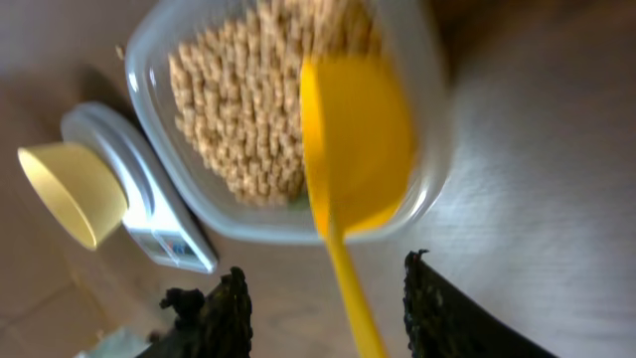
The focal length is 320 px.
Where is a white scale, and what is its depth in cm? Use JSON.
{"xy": [160, 224], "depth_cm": 37.3}
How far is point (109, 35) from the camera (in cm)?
28.7
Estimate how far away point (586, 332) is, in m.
0.179
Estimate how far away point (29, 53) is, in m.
0.396
